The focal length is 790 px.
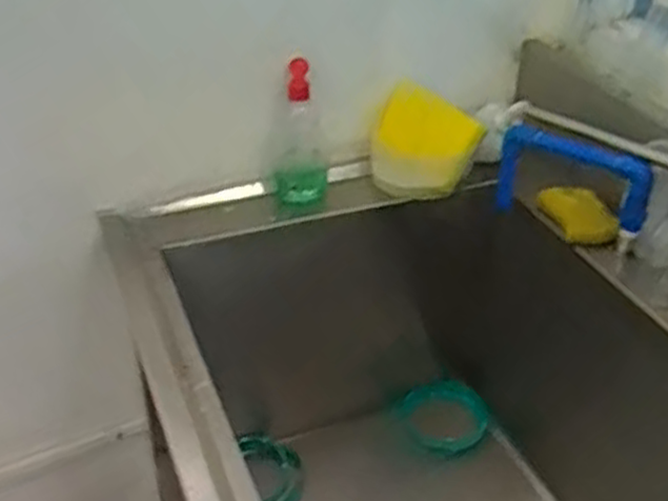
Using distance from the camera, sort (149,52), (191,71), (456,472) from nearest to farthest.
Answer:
1. (149,52)
2. (191,71)
3. (456,472)

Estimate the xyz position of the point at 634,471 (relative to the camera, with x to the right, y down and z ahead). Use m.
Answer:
(0.495, 0.362, 1.295)

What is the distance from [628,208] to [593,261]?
0.086 meters

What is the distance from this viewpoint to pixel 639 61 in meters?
0.989

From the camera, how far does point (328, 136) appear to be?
1.018 metres

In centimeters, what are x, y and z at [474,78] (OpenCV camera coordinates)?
(23.8, -29.1, 133.5)

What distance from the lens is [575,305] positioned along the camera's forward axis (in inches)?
48.52

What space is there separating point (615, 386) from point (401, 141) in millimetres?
565

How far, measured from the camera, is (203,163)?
0.973m

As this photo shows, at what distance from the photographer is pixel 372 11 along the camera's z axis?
41.23 inches

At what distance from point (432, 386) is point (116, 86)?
2.541 ft

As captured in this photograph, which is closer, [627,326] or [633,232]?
[633,232]

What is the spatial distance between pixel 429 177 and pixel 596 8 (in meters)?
0.319

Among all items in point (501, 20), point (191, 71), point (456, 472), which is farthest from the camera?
point (501, 20)

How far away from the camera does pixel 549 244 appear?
1156 millimetres

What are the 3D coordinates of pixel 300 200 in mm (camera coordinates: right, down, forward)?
(-43, -64, 1011)

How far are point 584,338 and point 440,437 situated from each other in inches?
11.59

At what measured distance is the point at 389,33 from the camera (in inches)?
43.52

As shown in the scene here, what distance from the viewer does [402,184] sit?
1.069 meters

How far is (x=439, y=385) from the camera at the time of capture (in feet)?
4.070

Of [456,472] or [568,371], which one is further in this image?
[568,371]

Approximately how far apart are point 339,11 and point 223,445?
563mm

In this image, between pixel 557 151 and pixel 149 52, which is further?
pixel 557 151
